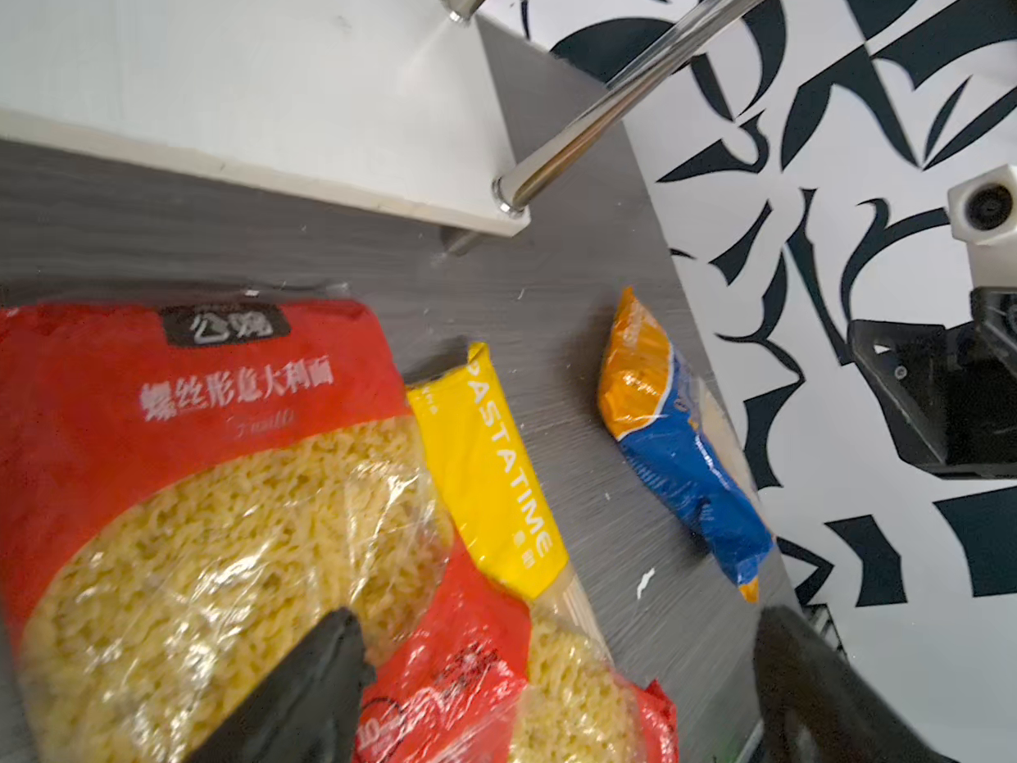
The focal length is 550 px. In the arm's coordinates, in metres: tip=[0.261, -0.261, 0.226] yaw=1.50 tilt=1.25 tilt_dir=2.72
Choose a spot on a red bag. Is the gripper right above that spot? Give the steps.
Red bag: pixel (156, 413)
Spot straight below the gripper: (202, 701)
Gap right in the image ≈ -0.047 m
Gap up in the image ≈ 0.083 m
Image right, in the arm's axes = (cos(yaw), sin(yaw)) = (cos(1.50), sin(1.50)) = (0.071, 0.997)
Image up, in the arm's axes = (-sin(yaw), cos(yaw)) = (-0.997, 0.071)
Move = gap right × image right + gap up × image up = -0.047 × (0.071, 0.997) + 0.083 × (-0.997, 0.071) = (-0.086, -0.041) m
Goal = tip + move = (0.261, -0.261) + (-0.086, -0.041) = (0.175, -0.302) m
Distance to move = √((-0.086)² + (-0.041)²) = 0.095 m
Lined up (within 0.02 m)? 0.095 ≥ 0.02, so no
